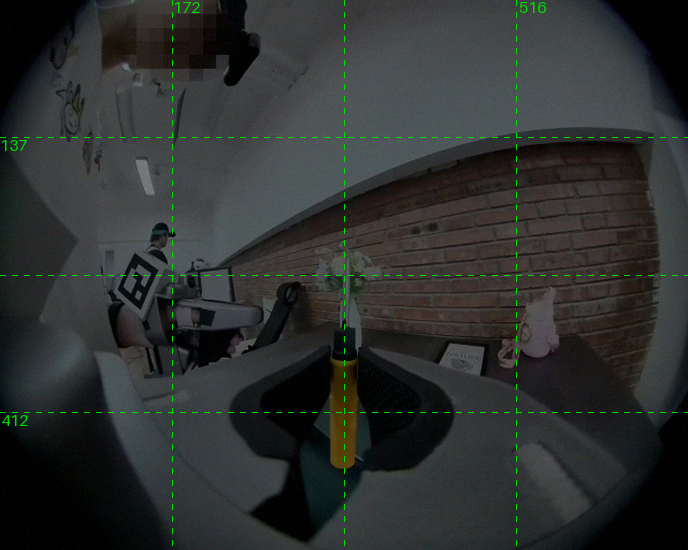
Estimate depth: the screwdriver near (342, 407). Estimated at 10.1 cm.
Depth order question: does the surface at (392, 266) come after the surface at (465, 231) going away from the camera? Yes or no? yes
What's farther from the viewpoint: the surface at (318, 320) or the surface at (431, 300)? Looks like the surface at (318, 320).
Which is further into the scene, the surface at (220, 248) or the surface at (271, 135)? The surface at (220, 248) is deeper.
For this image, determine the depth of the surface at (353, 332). It's 11.0 cm away.
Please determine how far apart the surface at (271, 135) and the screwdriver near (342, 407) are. Estimated: 183.0 cm.
